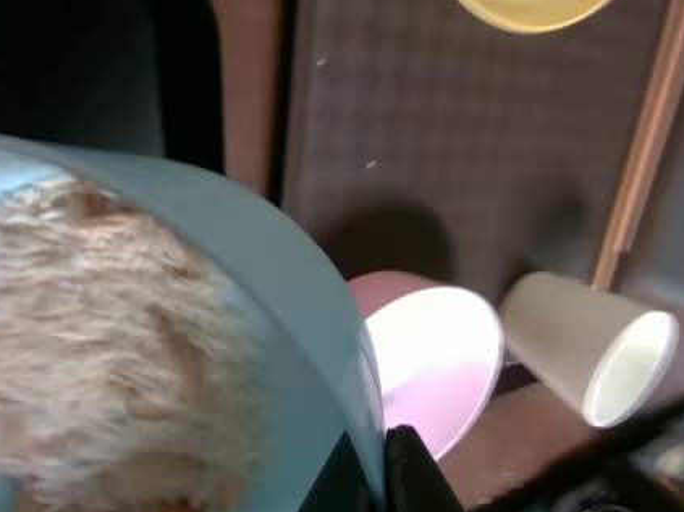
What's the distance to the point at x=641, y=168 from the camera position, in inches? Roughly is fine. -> About 14 in.
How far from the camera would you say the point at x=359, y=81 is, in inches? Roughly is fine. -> About 9 in.
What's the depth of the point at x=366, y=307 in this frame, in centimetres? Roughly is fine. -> About 23 cm.
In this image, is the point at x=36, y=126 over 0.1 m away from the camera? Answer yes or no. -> Yes.
